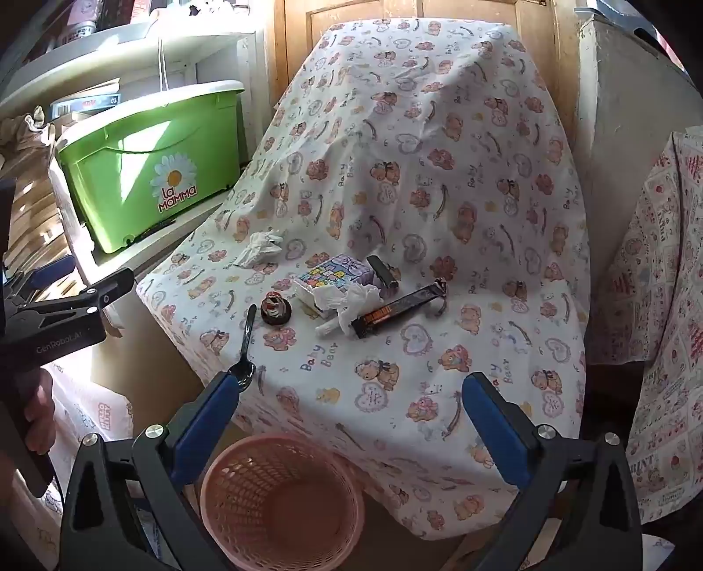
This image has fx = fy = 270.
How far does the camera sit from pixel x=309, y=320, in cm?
27.4 centimeters
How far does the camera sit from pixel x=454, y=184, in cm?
27.5 centimeters
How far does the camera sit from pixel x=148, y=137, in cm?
33.1 centimeters
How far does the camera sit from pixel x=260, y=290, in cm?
31.3 centimeters
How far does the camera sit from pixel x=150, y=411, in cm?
47.6 centimeters
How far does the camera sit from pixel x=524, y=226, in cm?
28.9 centimeters
